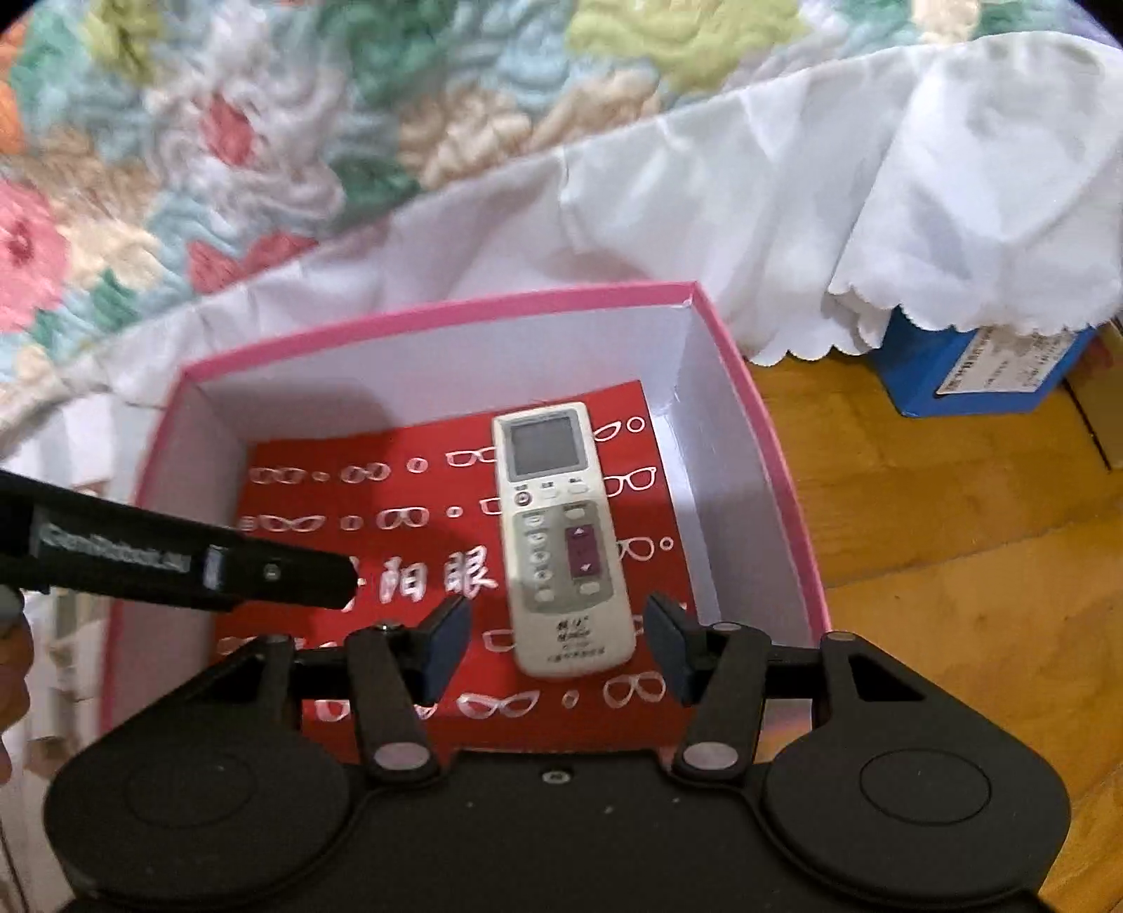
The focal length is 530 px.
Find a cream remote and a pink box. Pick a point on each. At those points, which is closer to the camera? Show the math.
Cream remote: at (570, 613), depth ≈ 22.5 cm
Pink box: at (430, 362), depth ≈ 26.9 cm
Compare the depths: 22.5 < 26.9
Closer to the camera: cream remote
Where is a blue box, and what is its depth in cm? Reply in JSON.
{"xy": [945, 372], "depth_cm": 28.7}
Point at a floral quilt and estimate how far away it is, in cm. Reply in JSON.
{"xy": [181, 147], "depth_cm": 17.9}
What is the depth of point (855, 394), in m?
0.339
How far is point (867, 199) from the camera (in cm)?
24.7
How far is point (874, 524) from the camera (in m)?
0.288
